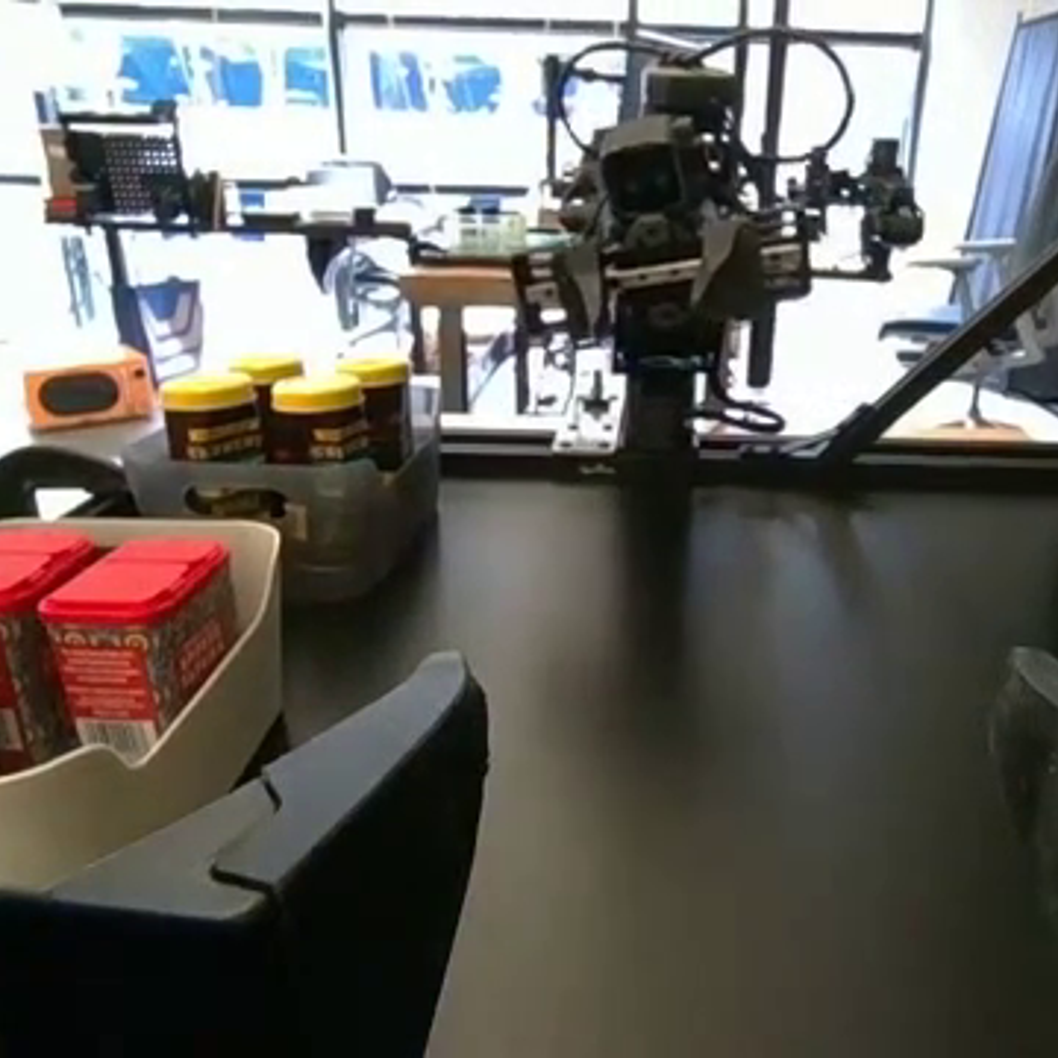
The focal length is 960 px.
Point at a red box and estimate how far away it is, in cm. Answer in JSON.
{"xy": [142, 615], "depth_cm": 34.2}
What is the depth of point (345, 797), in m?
0.071
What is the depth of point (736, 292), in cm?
55.5
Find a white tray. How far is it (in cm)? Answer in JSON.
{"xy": [10, 833], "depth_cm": 26.0}
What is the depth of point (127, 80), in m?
3.079
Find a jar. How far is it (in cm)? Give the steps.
Position in the image: (318, 430)
Opposite edges: (274, 418), (365, 418)
Size in pixels = 365 − 274 = 91 px
True size ≈ 5.0 cm
Depth = focal length × true size ÷ size in pixels = 960 × 5.0 ÷ 91 = 52.7 cm
